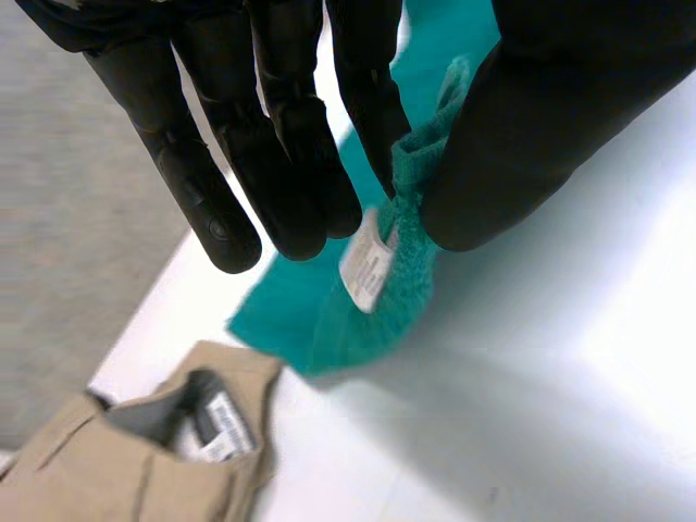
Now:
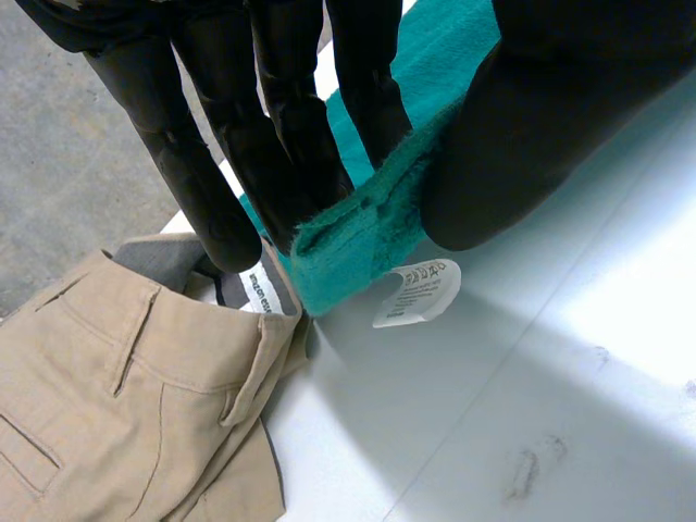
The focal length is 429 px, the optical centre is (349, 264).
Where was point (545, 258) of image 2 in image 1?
[420, 395]
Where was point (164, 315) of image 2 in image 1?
[159, 474]
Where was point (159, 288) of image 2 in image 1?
[151, 453]
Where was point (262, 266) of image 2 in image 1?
[226, 400]
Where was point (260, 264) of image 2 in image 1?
[224, 399]
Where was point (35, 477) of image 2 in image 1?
out of view
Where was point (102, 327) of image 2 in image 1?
[108, 486]
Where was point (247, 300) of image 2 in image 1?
[218, 432]
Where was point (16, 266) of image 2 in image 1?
out of view
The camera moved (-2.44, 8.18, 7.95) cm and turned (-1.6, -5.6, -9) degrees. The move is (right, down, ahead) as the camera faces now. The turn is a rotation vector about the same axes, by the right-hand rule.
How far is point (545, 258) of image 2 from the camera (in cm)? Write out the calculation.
Match in image 1: (420, 395)
Lens distortion: small
Without the rotation = (420, 395) rotated by (1.6, 5.6, 9) degrees = (442, 397)
Disparity in y = 397 - 258 = 139 px
Pixels from centre = 397 - 264 = 133 px
Depth = (focal length * move down - pixels from centre * move ahead) / disparity = (429 * 8.18 - 133 * 7.95) / 139 = (3509.22 - 1057.35) / 139 = 2451.87 / 139 = 17.6 cm
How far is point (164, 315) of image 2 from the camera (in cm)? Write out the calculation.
Match in image 1: (159, 474)
Lens distortion: small
Without the rotation = (159, 474) rotated by (1.6, 5.6, 9) degrees = (181, 424)
Disparity in y = 424 - 315 = 109 px
Pixels from centre = 424 - 264 = 160 px
Depth = (focal length * move down - pixels from centre * move ahead) / disparity = (429 * 8.18 - 160 * 7.95) / 109 = (3509.22 - 1272) / 109 = 2237.22 / 109 = 20.5 cm
